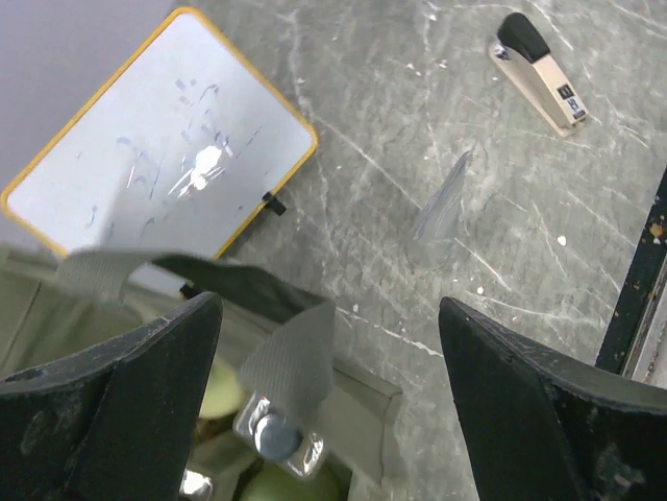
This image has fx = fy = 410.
Which is farther from the spot the photo was taken from, the point at x=169, y=206 or the point at x=153, y=446?
point at x=169, y=206
Tell me how far into the scene the point at x=543, y=53 sits, measured from the camera. Answer in cm. No need to be exact. Just the number.
45
How much distance separates the camera from the point at x=129, y=337, in cm? No need to be exact. Just the number.
10
What's the depth to the point at x=430, y=267, in cm? No need to be exact. Just the number.
47
